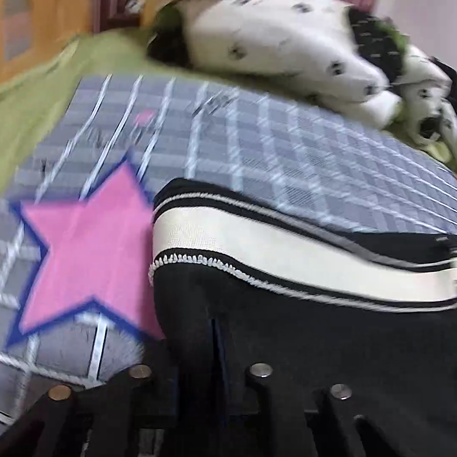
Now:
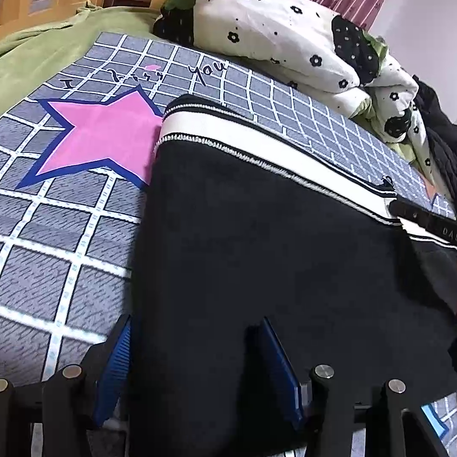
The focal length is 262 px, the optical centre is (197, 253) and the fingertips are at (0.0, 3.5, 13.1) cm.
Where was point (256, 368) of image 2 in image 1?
out of view
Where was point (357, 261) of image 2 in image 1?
[405, 383]
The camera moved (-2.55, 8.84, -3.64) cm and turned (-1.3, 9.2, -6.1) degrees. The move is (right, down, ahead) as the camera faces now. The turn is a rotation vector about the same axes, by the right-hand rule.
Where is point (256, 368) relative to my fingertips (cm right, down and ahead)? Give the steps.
In image 1: out of view, so can't triangulate
Depth by eye ≈ 11.2 cm
Right of the camera ≈ 2.7 cm
Down from the camera ≈ 5.4 cm
Offset = (right, down, depth) − fingertips = (2.7, 5.4, 11.2) − (0.0, 3.5, 13.1) = (2.7, 1.9, -1.9) cm
If I closed now, would that point be between the fingertips? maybe
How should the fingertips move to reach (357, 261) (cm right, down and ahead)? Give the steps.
In image 1: (405, 383)
Lens distortion: too large to triangulate
Depth by eye ≈ 17.9 cm
Right of the camera ≈ 12.6 cm
Down from the camera ≈ 0.6 cm
Offset = (right, down, depth) − fingertips = (12.6, 0.6, 17.9) − (0.0, 3.5, 13.1) = (12.6, -2.9, 4.8) cm
If I closed now, would that point be between the fingertips? no
